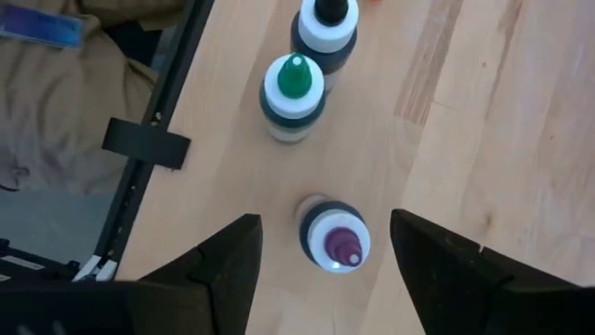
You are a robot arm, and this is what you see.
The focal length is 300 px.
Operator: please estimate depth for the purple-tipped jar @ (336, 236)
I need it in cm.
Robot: 12.4 centimeters.
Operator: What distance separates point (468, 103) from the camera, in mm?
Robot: 231 millimeters.
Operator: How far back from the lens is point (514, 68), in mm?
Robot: 234 millimeters.
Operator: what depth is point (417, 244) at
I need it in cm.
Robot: 8.6 centimeters.
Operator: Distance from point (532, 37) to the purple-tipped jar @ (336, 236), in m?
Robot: 0.244 meters.
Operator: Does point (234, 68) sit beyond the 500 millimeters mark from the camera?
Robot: No.
